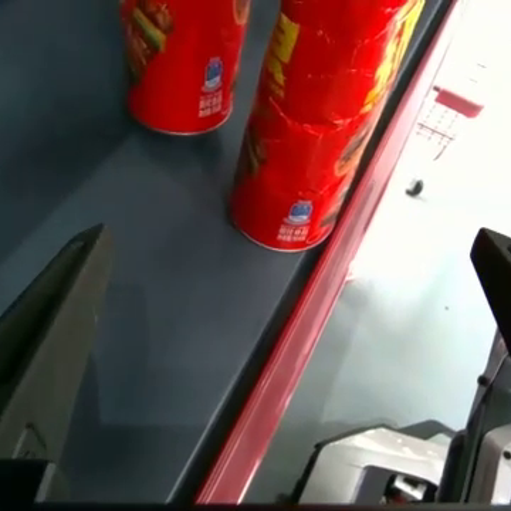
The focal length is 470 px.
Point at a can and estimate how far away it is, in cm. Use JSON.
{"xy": [183, 33], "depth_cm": 22.9}
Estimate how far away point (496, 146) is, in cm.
185.9
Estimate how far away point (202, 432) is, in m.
0.213
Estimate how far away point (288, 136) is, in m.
0.207
